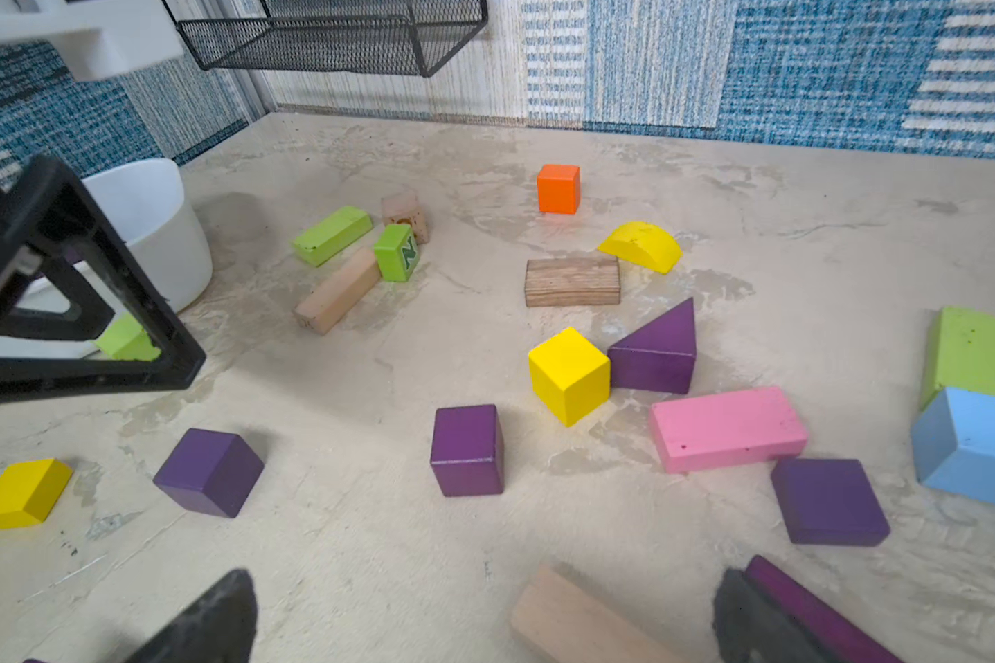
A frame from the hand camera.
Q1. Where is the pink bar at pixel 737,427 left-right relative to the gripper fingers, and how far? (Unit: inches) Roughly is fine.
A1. right by 4 inches

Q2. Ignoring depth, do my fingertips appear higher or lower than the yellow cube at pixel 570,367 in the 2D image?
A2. lower

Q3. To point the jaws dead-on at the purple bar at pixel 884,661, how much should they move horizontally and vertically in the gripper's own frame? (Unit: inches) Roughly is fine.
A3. right by 5 inches, down by 3 inches

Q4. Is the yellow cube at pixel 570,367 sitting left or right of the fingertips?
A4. right

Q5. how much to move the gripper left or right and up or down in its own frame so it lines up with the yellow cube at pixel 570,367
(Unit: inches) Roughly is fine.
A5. right by 2 inches, down by 1 inch

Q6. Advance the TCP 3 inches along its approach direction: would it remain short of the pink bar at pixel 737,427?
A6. yes

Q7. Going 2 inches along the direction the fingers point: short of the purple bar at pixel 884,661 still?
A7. no

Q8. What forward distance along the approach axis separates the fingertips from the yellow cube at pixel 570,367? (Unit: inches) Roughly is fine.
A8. about 5 inches

